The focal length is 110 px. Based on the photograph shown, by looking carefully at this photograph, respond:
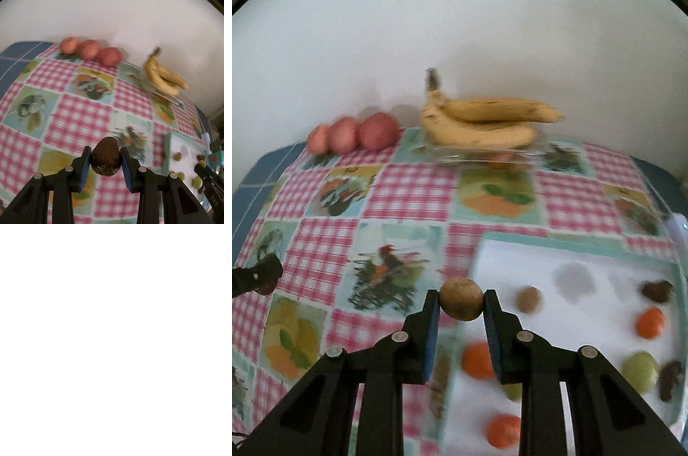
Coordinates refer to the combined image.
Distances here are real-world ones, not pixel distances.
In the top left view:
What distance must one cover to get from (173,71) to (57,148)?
1.673 feet

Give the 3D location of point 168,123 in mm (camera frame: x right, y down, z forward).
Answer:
(179, 31, 302)

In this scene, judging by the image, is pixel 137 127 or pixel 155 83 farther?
pixel 155 83

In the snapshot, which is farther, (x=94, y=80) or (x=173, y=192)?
(x=94, y=80)

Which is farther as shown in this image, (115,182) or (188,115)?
(188,115)

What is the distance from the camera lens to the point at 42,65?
0.249m

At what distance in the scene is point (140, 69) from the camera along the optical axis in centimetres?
41.7

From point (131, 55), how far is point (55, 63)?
29.1cm

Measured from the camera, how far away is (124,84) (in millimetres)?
320

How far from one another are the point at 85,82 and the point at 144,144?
0.707ft

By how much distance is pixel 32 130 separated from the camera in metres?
0.162

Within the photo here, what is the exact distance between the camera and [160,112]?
310 millimetres

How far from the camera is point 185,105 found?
0.436 meters

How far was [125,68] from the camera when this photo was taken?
0.379 meters

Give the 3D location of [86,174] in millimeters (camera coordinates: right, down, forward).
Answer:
(-22, 54, 80)

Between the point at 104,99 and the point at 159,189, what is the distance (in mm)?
225

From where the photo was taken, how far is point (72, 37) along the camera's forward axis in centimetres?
28.6

